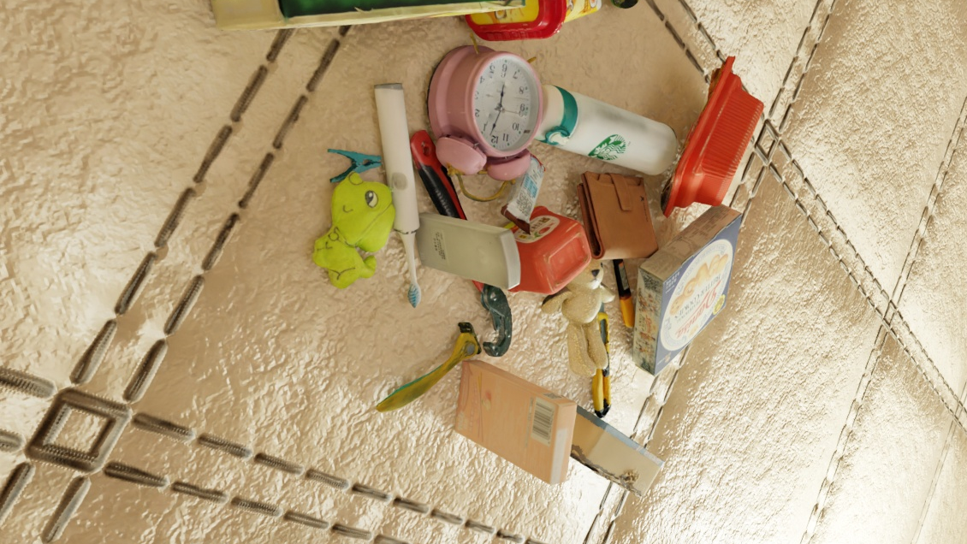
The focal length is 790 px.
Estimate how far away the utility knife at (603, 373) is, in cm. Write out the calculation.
Edges: (601, 306), (601, 418)
True size across the view ≈ 14.5 cm
Size in pixels = 418 - 306 = 112 px
Depth = focal length × true size / size in pixels = 790 × 14.5 / 112 = 102.3 cm
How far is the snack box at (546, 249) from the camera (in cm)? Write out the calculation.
Edges: (544, 206), (544, 294)
True size across the view ≈ 9.8 cm
Size in pixels = 294 - 206 = 88 px
Depth = focal length × true size / size in pixels = 790 × 9.8 / 88 = 88.0 cm
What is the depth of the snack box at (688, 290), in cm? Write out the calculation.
Edges: (633, 330), (742, 221)
True size across the view ≈ 20.8 cm
Size in pixels = √((742 - 633)² + (330 - 221)²) = 154 px
Depth = focal length × true size / size in pixels = 790 × 20.8 / 154 = 106.7 cm
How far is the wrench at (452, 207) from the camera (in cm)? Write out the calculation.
Edges: (422, 130), (506, 352)
True size across the view ≈ 25.0 cm
Size in pixels = √((506 - 422)² + (352 - 130)²) = 237 px
Depth = focal length × true size / size in pixels = 790 × 25.0 / 237 = 83.3 cm
